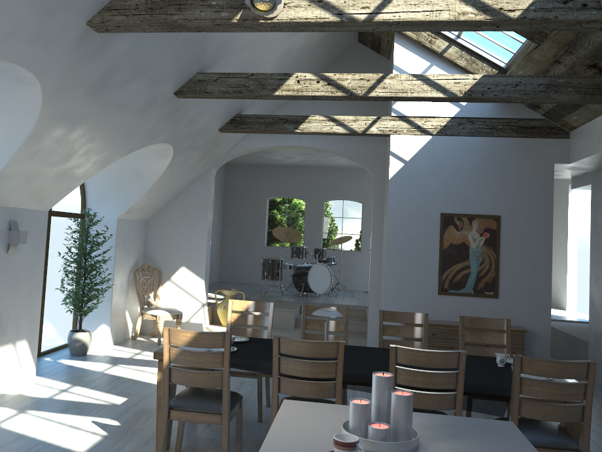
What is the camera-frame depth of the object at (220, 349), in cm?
454.1
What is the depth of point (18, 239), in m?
5.688
